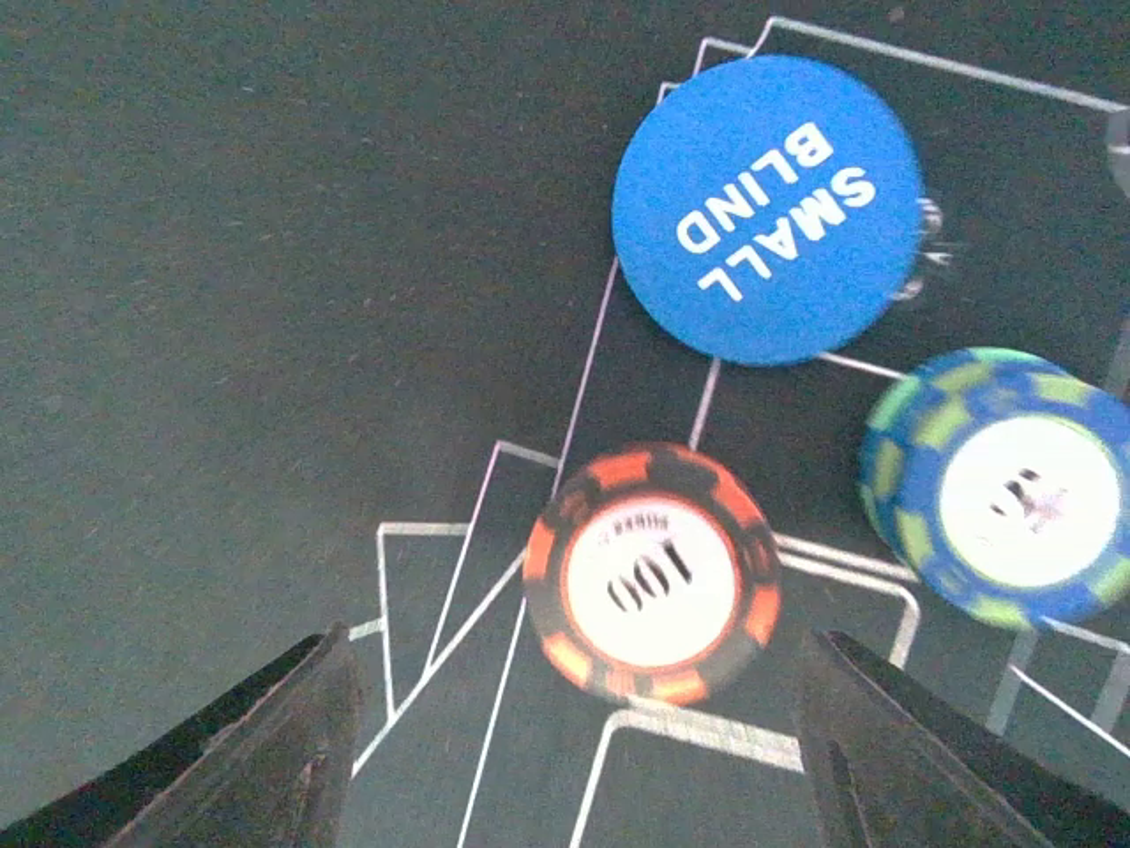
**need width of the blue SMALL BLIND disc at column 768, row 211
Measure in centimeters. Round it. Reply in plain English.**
In reality, the blue SMALL BLIND disc at column 768, row 211 is 5 cm wide.

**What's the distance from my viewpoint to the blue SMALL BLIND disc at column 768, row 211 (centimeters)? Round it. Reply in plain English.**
The range from the camera to the blue SMALL BLIND disc at column 768, row 211 is 11 cm.

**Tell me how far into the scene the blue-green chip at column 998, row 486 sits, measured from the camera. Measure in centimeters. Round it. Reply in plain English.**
The distance between the lens and the blue-green chip at column 998, row 486 is 11 cm.

